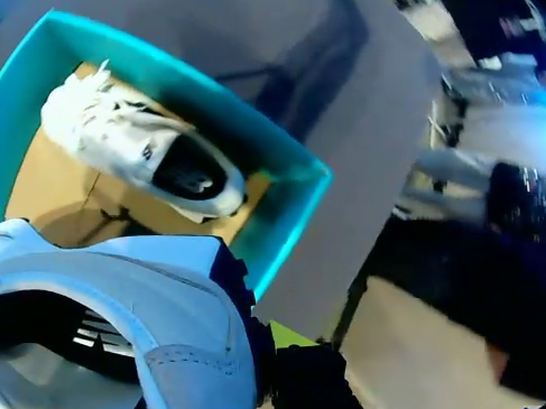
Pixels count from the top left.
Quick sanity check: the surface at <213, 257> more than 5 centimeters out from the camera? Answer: Yes
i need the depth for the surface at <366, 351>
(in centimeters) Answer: 107.5 centimeters
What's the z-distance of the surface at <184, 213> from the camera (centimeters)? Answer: 29.1 centimeters
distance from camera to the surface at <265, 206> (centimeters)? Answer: 30.0 centimeters
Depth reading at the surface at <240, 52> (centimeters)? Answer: 31.1 centimeters
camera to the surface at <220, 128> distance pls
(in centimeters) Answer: 25.0 centimeters
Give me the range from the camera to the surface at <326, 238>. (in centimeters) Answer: 38.6 centimeters
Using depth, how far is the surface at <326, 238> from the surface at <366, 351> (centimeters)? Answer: 111.5 centimeters
